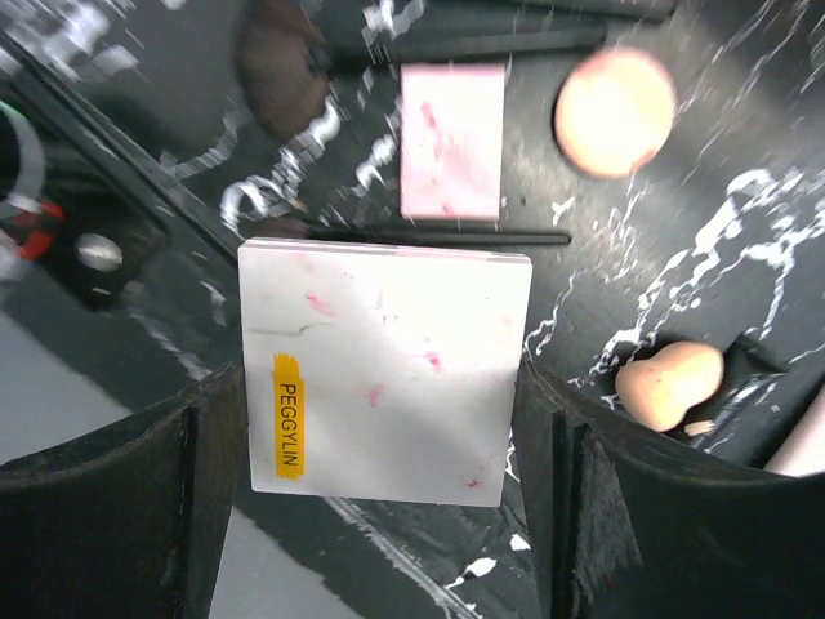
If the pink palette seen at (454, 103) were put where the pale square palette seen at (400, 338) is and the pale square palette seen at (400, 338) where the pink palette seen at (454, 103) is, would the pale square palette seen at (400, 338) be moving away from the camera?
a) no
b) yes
b
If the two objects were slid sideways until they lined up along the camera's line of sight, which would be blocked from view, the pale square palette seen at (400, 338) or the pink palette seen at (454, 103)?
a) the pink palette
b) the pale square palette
a
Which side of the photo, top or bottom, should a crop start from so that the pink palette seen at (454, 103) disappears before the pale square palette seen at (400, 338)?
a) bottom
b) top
b
